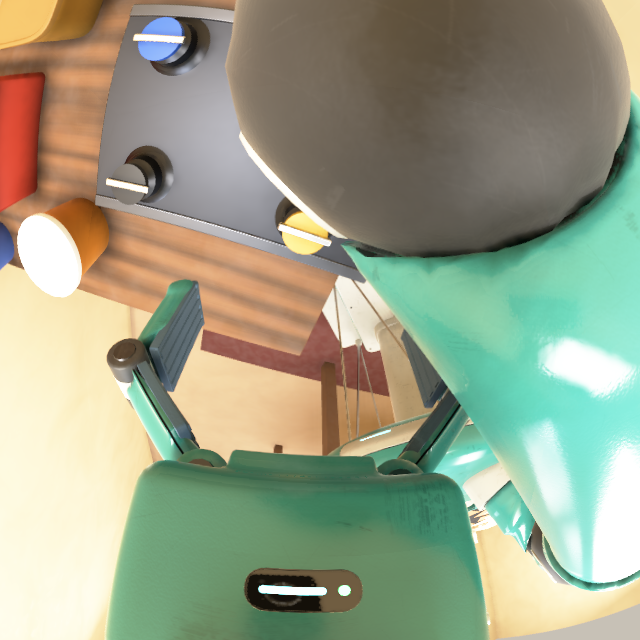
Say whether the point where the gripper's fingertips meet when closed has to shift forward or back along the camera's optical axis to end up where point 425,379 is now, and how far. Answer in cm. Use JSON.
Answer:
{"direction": "back", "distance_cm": 2.3}

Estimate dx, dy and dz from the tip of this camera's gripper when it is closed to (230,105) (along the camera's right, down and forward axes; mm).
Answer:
(-76, -193, 85)

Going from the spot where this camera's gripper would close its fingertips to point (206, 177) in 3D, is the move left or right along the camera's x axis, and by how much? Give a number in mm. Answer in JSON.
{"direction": "left", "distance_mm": 107}

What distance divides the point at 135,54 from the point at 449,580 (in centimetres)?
39.0

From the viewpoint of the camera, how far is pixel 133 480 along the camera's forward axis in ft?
6.308

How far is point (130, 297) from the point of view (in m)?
0.401

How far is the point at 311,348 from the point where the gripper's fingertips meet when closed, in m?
1.413

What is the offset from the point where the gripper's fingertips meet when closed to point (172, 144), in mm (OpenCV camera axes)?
(-140, -169, 103)

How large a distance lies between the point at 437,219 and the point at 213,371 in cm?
178.2

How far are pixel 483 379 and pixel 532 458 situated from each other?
0.071 feet

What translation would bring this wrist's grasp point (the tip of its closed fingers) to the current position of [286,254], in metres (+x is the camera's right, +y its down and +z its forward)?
(-0.030, -0.066, 0.185)

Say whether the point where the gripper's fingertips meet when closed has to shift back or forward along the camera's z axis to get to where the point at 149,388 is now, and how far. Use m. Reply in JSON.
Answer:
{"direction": "back", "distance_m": 0.058}

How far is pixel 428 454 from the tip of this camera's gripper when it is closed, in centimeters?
8.3

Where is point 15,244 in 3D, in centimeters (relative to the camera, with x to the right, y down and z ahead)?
(-53.0, -13.1, 32.0)

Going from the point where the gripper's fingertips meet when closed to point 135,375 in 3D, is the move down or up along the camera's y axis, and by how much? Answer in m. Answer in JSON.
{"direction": "down", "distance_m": 0.022}

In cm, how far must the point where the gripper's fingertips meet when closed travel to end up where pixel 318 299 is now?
27.5

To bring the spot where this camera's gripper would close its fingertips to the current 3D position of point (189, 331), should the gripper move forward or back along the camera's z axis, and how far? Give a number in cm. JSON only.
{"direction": "back", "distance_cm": 1.8}

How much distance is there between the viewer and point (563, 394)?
0.029m

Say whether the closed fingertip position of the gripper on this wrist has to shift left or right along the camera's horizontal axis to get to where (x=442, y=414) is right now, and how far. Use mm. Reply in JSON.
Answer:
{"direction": "right", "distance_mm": 44}

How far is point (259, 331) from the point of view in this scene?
44.5 cm
